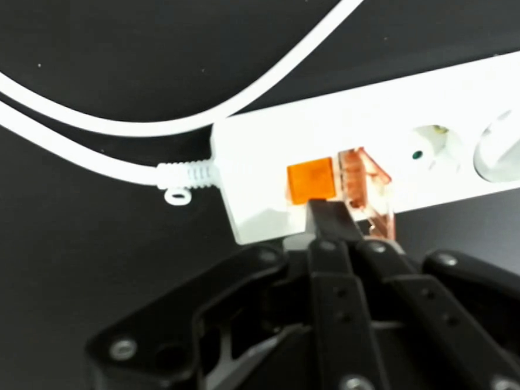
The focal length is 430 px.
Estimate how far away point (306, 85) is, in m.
0.201
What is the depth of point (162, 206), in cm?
23.1
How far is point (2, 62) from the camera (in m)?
0.185
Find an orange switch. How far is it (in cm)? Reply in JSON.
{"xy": [312, 173], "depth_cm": 18.4}
